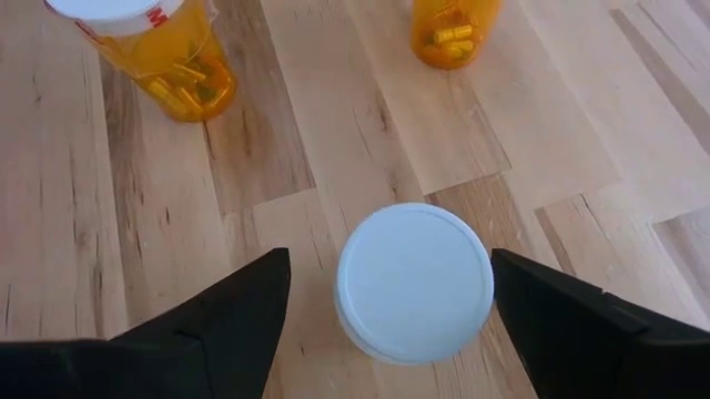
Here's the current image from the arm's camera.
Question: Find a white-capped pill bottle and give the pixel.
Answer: column 414, row 282

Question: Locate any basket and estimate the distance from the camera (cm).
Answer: I don't see the basket anywhere in the frame.

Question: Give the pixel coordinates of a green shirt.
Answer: I can't answer that: there isn't a green shirt in the photo.

